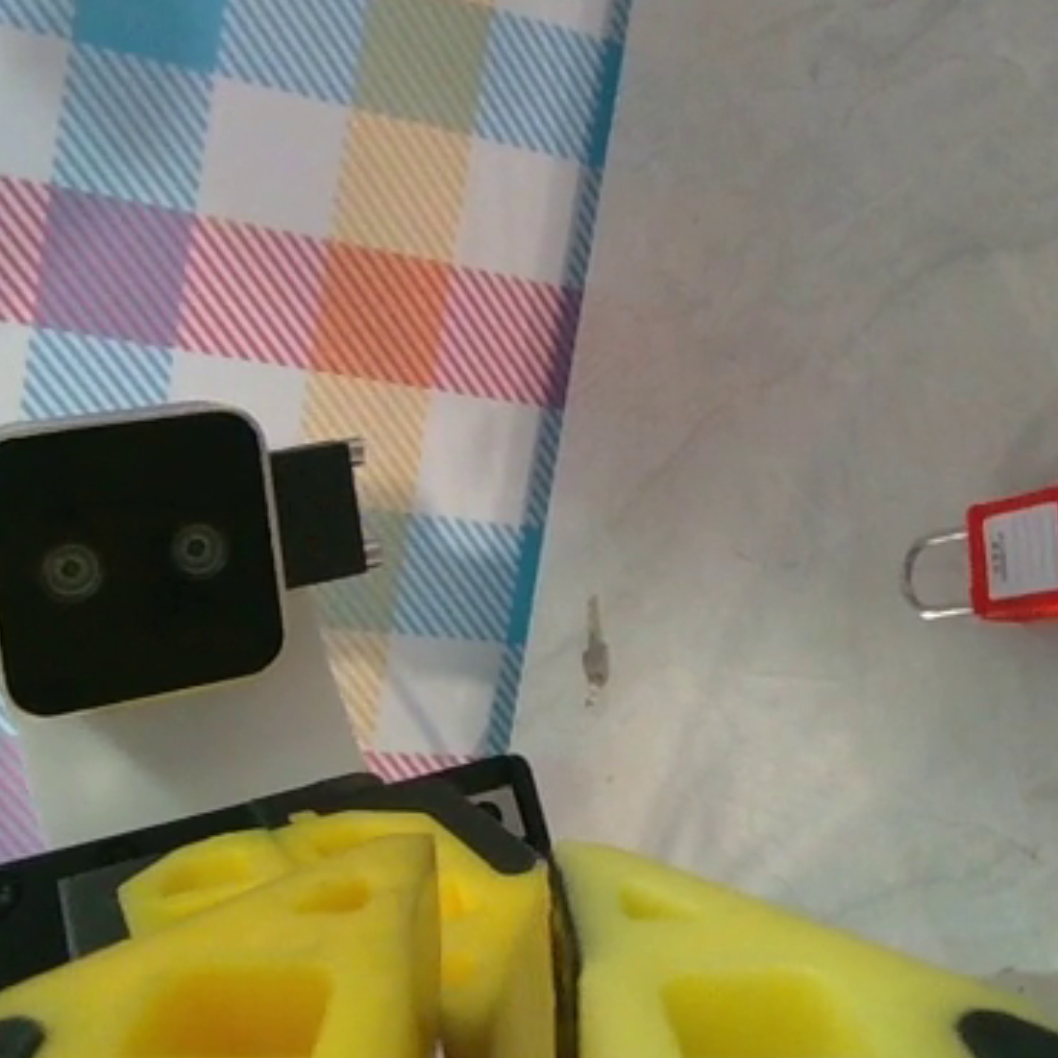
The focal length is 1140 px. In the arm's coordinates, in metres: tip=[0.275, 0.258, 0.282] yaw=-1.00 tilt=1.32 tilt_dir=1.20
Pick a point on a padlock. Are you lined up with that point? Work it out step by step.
Padlock: at (1050, 560)
Where the gripper would land, going straight down: right of the picture
Gap right in the picture ≈ -0.142 m
Gap up in the picture ≈ 0.115 m
Picture right, in the arm's axes = (cos(yaw), sin(yaw)) = (cos(-1.00), sin(-1.00)) = (0.540, -0.841)
Picture up, in the arm's axes = (-sin(yaw), cos(yaw)) = (0.841, 0.540)
Move = gap right × picture right + gap up × picture up = -0.142 × (0.540, -0.841) + 0.115 × (0.841, 0.540) = (0.020, 0.182) m
Goal = tip + move = (0.275, 0.258) + (0.020, 0.182) = (0.295, 0.440) m
Length of the move = √(0.020² + 0.182²) = 0.183 m
Lined up (within 0.02 m)? 0.183 ≥ 0.02, so no
